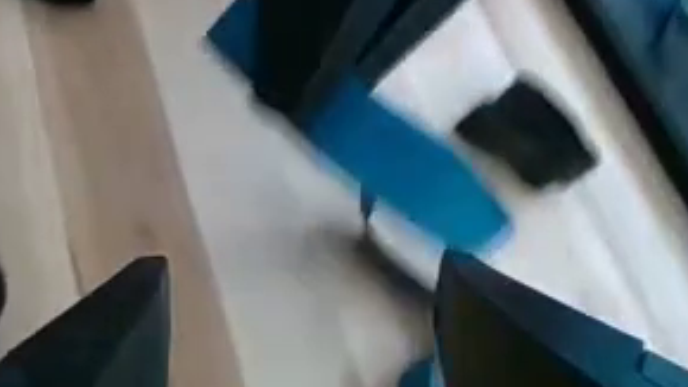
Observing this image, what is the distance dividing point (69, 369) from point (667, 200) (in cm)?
42.8

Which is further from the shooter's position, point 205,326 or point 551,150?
point 551,150

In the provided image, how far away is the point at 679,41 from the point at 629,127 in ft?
9.99

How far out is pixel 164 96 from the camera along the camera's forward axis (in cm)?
25.2

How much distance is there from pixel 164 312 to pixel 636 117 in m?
0.43

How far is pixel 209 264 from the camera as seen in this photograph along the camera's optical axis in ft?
0.76

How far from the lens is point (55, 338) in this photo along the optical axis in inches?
2.91

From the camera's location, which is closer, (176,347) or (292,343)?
(176,347)

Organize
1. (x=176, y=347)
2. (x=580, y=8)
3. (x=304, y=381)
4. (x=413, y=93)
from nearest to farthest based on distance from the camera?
(x=176, y=347) < (x=304, y=381) < (x=413, y=93) < (x=580, y=8)

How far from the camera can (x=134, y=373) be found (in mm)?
78

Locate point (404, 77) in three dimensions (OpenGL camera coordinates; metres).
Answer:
(0.026, 0.052, -0.350)

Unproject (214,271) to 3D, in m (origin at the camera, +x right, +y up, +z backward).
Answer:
(-0.039, -0.023, -0.230)

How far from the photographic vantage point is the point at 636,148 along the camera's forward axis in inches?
18.06

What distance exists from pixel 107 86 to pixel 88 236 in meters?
0.06

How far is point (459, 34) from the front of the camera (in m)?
0.40

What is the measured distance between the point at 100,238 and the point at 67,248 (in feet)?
0.04

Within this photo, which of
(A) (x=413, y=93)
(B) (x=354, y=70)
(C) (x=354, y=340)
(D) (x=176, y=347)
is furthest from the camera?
(A) (x=413, y=93)

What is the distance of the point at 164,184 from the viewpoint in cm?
23.4

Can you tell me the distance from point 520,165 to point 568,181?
31mm

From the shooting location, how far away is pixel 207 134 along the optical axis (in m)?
0.26

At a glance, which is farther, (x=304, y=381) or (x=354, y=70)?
(x=304, y=381)

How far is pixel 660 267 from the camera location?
40.4 cm

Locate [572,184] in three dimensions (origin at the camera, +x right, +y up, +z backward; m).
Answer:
(0.109, 0.005, -0.392)
